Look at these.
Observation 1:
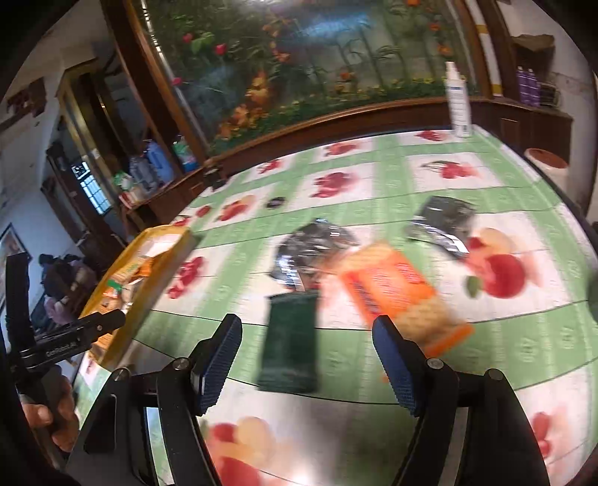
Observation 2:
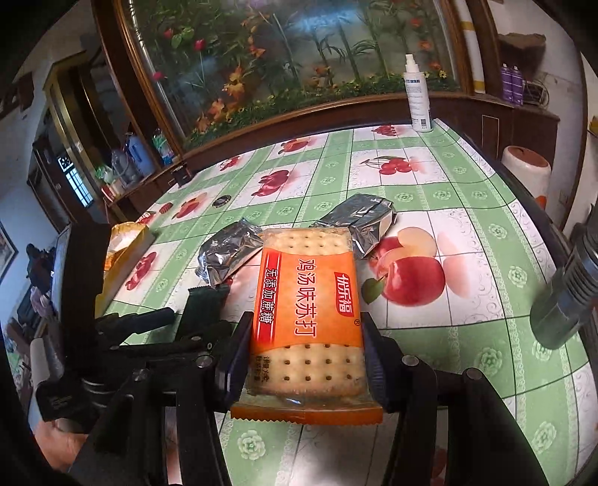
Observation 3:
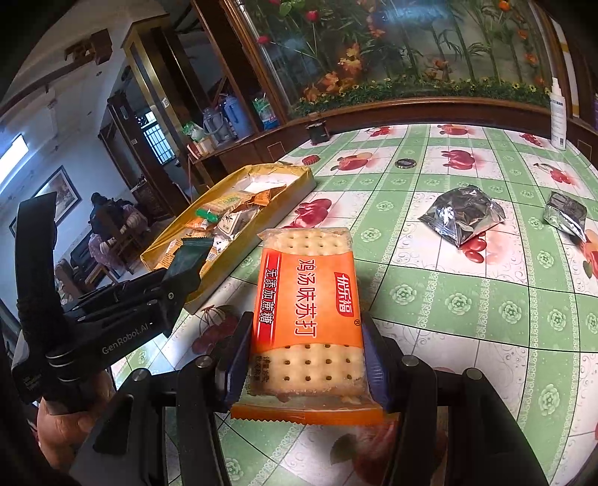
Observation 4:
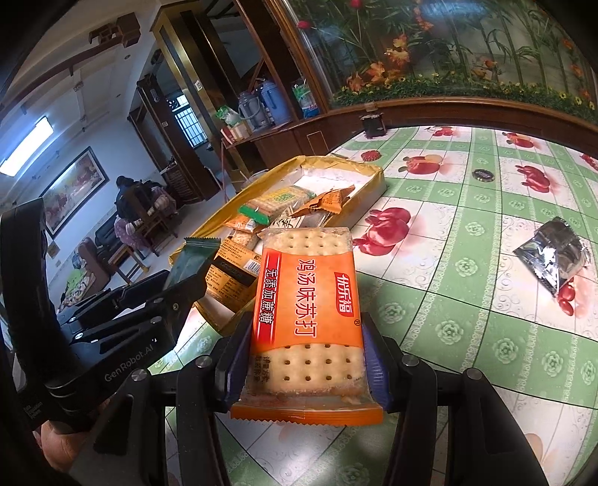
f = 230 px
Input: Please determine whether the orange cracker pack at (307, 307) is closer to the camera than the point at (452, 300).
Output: Yes
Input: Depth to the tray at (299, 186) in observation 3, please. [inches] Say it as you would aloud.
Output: Fourteen inches
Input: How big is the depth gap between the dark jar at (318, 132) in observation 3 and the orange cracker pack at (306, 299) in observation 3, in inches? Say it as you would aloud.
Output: Nineteen inches
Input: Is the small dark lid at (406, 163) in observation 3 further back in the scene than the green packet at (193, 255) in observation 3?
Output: Yes
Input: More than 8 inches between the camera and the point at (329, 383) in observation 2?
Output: No
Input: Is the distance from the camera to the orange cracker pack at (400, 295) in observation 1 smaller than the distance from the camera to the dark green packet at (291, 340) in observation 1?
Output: Yes
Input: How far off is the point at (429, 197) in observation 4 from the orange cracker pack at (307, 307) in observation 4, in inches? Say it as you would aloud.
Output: Ten inches
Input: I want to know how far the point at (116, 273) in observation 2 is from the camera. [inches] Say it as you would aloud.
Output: Twelve inches
